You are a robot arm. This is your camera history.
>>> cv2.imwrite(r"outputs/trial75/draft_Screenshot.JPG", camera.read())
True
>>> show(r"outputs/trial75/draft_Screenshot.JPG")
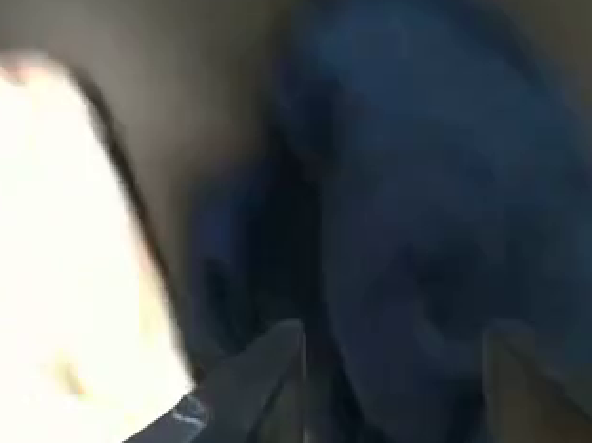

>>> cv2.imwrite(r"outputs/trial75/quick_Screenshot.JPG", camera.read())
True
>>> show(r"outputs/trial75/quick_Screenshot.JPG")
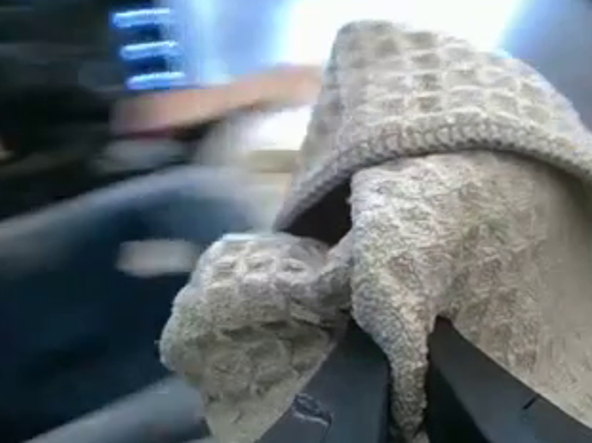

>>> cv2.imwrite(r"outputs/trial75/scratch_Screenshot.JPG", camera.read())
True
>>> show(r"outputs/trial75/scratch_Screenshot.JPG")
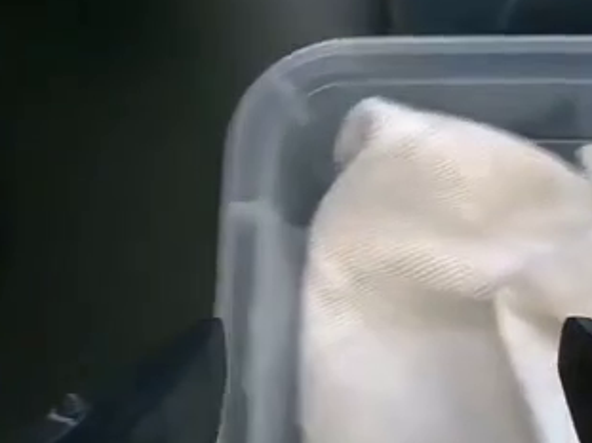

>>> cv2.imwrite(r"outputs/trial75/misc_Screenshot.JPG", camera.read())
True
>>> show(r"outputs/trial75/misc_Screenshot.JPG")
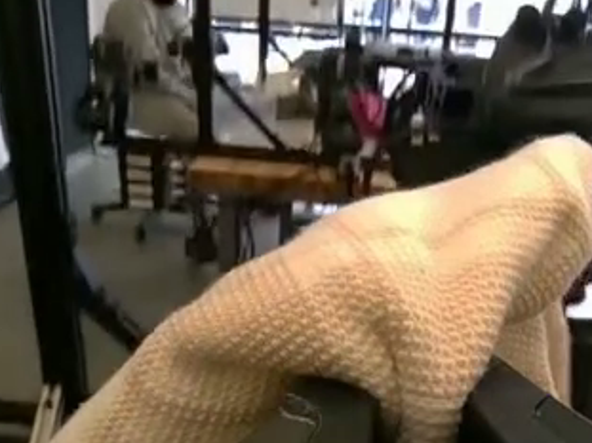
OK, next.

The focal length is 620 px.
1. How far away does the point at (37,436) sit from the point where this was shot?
60.2 cm
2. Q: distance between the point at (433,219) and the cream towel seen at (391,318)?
2.2 cm
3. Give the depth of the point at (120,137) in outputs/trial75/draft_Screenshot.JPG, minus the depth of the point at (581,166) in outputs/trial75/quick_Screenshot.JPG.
12.1 cm
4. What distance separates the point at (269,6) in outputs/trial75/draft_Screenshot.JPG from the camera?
23.4 cm
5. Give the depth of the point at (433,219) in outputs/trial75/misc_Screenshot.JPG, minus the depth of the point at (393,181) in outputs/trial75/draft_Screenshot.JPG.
-11.4 cm
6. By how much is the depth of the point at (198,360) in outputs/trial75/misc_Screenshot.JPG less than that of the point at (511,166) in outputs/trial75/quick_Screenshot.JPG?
3.0 cm
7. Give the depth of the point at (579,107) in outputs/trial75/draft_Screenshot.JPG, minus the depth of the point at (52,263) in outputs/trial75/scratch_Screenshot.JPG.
-12.3 cm
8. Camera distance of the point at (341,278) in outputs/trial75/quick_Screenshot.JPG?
10.3 cm
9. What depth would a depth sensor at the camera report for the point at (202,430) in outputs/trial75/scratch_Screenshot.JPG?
9.2 cm
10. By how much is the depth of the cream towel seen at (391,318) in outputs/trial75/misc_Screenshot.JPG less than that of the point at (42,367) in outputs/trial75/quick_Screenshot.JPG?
31.3 cm
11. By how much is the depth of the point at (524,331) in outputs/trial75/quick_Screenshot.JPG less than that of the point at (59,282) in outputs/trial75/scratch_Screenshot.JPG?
24.6 cm
